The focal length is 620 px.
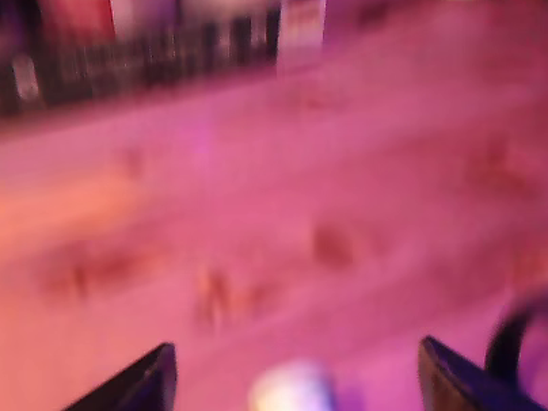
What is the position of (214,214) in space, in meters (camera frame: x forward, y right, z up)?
(0.346, -0.033, -0.005)

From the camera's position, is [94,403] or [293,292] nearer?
[94,403]

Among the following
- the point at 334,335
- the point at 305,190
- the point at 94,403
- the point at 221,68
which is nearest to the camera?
the point at 94,403

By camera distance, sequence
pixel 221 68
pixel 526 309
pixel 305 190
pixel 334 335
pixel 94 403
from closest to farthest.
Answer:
pixel 94 403, pixel 526 309, pixel 334 335, pixel 305 190, pixel 221 68

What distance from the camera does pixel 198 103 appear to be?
16.65 inches

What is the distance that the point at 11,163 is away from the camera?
0.37 metres

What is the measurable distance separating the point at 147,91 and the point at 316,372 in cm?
24.1

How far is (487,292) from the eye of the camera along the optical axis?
0.32 meters

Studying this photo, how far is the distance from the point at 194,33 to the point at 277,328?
226mm

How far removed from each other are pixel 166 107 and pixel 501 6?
1.061 feet

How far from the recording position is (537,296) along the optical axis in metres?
0.32

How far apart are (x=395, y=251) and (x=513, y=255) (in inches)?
2.51

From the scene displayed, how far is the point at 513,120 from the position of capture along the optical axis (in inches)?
16.84

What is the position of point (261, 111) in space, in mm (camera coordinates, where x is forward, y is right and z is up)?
(420, -9, 64)

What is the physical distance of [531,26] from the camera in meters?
0.53

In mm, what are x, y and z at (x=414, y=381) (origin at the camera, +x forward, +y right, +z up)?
(276, 63, -79)

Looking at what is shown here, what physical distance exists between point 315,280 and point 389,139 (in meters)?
0.13

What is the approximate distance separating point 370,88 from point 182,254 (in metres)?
0.20

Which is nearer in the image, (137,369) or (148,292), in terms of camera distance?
(137,369)

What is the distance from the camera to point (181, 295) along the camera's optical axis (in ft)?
1.00

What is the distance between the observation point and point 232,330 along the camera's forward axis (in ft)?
0.95

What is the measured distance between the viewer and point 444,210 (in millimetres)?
359

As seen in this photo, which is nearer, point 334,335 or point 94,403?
point 94,403
